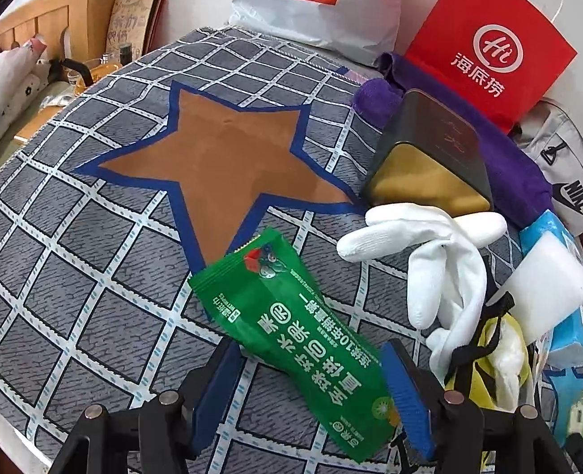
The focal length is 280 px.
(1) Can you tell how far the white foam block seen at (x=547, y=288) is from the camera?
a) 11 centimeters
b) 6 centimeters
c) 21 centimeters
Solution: a
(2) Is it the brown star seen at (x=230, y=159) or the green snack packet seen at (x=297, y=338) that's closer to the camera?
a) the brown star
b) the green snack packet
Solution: b
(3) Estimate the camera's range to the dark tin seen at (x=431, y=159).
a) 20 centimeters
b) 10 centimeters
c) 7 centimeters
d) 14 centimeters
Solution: d
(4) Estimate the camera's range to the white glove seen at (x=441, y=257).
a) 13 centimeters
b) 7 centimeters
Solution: a
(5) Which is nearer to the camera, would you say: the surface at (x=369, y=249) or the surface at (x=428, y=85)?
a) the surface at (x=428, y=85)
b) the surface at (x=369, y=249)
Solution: b
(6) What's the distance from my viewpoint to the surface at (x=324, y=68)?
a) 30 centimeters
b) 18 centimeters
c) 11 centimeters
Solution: a
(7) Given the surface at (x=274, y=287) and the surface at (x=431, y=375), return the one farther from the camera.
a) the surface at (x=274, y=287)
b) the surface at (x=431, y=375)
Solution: a
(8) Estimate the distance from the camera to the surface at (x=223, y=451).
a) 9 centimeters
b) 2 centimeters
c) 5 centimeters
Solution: a
